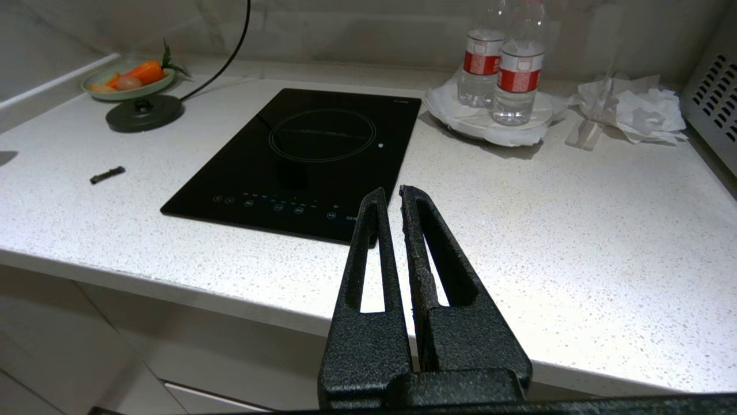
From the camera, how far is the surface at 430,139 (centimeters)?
approximately 64.9 cm
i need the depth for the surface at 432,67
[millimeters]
approximately 787 mm
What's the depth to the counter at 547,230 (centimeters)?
approximately 47.7 cm
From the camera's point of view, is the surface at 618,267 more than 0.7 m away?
nope
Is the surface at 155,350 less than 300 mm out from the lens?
nope
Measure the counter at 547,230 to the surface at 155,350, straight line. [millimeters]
approximately 675 mm
